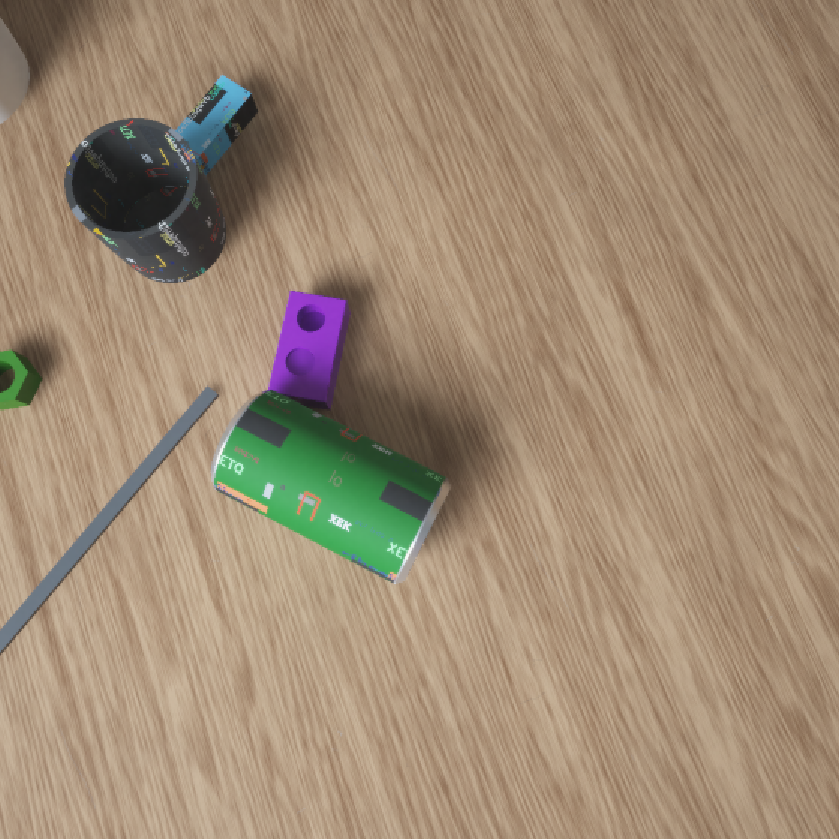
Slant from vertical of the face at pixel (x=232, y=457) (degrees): 68
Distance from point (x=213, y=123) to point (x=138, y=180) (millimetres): 62
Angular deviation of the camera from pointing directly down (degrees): 11
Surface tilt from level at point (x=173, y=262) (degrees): 87
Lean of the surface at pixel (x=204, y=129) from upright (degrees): 90
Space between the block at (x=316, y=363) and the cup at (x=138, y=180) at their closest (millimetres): 60
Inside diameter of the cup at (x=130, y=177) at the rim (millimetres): 66
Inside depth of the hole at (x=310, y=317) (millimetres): 12
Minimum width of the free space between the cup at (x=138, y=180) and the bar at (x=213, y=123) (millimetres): 6
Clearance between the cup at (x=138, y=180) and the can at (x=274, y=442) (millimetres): 101
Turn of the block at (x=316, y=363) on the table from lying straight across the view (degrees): 80
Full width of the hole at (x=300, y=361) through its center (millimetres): 18
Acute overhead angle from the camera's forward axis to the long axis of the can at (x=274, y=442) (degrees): 63
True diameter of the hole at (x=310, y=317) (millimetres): 18
